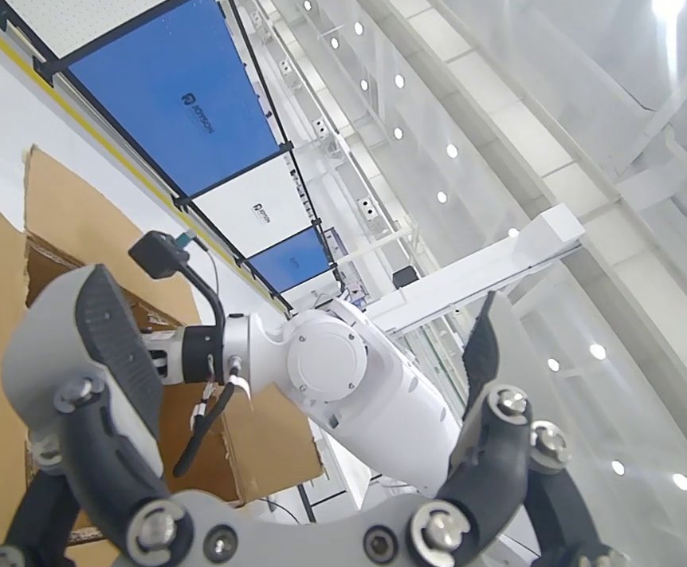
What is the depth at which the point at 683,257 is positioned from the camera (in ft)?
18.89

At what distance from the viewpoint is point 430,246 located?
8.57 m

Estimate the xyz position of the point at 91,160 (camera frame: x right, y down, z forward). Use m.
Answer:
(-1.448, -0.710, 2.006)

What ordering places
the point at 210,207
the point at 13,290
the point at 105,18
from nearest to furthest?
the point at 13,290 < the point at 105,18 < the point at 210,207

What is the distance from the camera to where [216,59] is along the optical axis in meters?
2.29

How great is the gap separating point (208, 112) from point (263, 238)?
182.3 cm

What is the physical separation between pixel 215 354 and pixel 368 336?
14.2 cm

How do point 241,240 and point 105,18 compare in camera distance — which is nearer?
point 105,18

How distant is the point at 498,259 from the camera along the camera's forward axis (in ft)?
22.51

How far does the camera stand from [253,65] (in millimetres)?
2467

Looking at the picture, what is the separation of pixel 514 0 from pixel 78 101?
7.06m

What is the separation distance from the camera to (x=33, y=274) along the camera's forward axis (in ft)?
1.04

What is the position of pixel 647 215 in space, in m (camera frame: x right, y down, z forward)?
(4.618, -1.030, 6.046)

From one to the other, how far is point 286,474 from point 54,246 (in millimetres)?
372

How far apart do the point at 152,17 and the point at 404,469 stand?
8.229ft

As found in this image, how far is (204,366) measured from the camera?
1.088ft

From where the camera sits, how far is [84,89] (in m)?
2.05

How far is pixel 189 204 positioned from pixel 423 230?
6.26 m

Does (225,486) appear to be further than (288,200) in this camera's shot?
No

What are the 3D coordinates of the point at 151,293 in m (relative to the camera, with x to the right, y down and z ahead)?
(-0.240, 0.012, 0.455)

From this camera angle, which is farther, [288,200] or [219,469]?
[288,200]

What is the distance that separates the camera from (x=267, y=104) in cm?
277.0

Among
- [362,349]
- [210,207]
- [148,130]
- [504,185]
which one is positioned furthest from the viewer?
[504,185]
